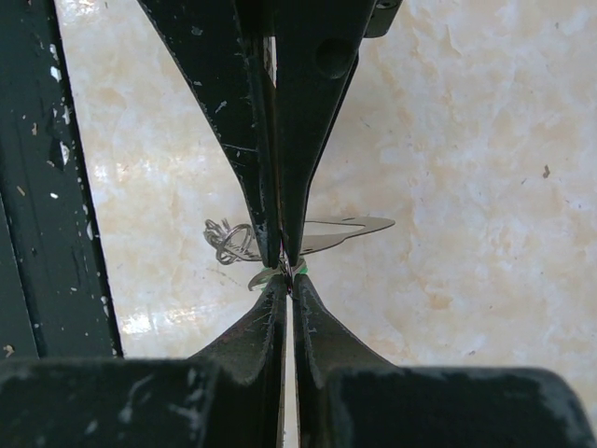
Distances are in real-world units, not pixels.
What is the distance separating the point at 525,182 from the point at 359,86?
165mm

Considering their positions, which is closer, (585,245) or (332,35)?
(332,35)

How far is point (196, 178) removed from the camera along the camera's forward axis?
13.03 inches

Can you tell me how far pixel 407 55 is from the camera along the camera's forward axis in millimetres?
327

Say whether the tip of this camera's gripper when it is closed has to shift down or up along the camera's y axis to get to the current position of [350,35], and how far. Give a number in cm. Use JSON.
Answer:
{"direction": "up", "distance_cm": 5.9}

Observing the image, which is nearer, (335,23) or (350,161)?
(335,23)

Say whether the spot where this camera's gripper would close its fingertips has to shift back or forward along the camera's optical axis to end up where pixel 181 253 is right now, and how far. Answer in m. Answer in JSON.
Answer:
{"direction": "forward", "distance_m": 0.188}

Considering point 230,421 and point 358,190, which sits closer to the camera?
point 230,421

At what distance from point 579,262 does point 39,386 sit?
0.421 m

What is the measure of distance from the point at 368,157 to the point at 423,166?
4.7 cm

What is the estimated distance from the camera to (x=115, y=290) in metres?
0.338

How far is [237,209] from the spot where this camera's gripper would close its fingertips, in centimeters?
19.6

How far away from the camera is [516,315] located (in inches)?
14.03

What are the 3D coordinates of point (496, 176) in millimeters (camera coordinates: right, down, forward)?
(169, -40, 341)

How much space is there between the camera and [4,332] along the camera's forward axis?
33.0 cm

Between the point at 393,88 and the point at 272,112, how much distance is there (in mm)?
254

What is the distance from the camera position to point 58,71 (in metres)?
0.316

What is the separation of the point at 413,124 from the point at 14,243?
1.116 feet

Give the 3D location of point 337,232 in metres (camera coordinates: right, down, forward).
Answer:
(0.033, 0.007, 0.341)

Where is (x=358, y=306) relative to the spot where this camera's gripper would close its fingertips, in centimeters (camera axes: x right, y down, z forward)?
(5.5, 5.0, 20.0)

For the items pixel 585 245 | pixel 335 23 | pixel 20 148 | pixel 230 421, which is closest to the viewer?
pixel 230 421

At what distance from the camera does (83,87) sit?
319mm

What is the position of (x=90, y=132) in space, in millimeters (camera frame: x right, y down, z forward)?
(-167, -74, 323)

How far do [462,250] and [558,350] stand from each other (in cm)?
13.4

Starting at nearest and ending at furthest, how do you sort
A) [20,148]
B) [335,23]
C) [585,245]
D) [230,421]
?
1. [230,421]
2. [335,23]
3. [20,148]
4. [585,245]

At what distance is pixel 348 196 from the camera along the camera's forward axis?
0.338 m

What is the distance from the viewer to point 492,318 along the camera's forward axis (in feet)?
1.167
